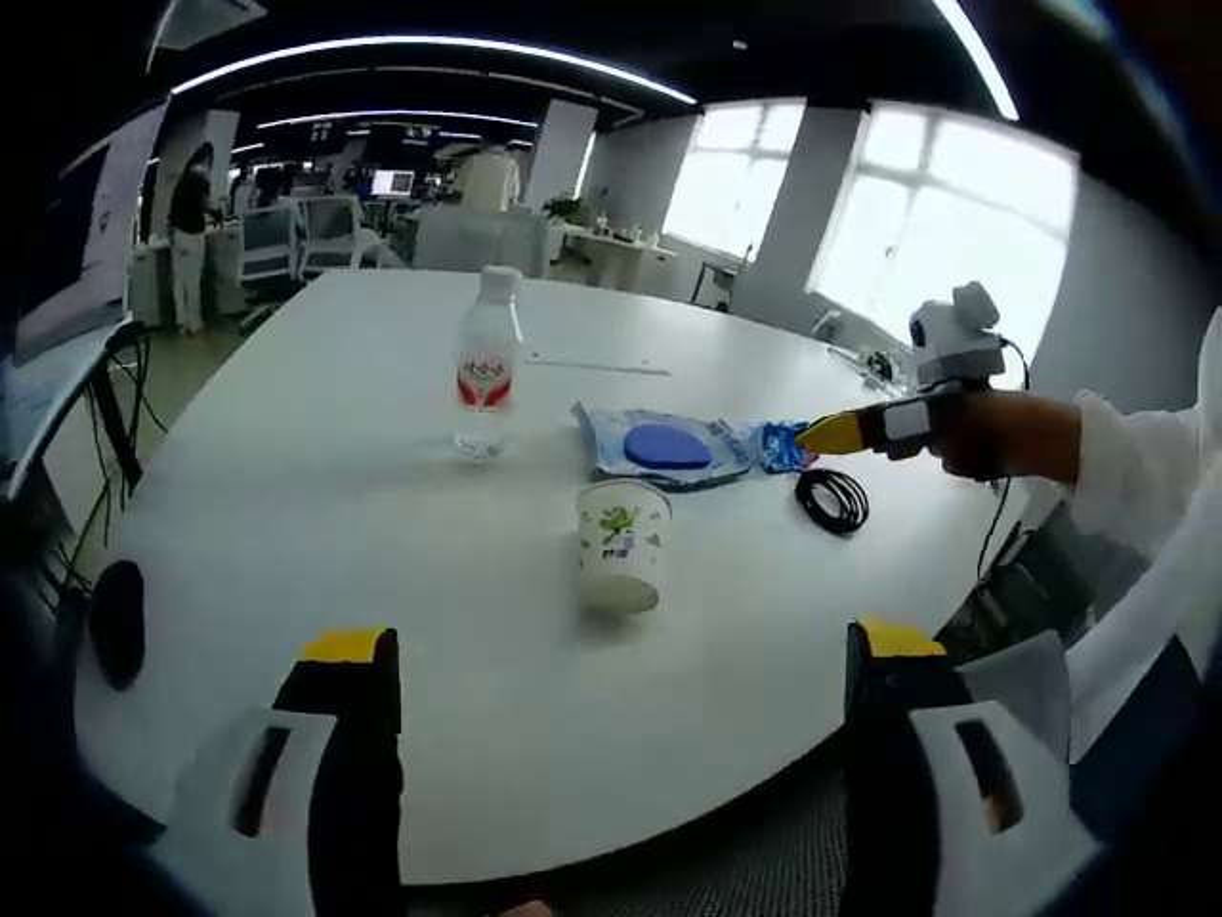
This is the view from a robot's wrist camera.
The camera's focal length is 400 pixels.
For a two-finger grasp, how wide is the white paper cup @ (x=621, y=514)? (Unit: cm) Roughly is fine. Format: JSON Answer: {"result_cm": 6}
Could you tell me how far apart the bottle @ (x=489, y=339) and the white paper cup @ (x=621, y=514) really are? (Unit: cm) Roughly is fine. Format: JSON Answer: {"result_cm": 17}
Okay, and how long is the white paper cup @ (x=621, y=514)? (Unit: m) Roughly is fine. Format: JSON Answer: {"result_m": 0.10}
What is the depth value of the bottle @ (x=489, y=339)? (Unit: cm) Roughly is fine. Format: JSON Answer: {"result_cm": 30}
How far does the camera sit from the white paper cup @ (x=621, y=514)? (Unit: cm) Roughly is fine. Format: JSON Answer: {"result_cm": 27}
